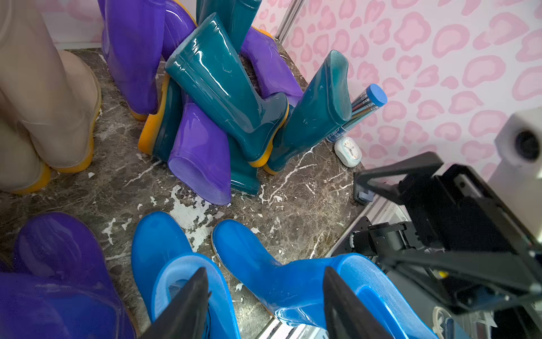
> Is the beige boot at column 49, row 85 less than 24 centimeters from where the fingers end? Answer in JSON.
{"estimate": false}
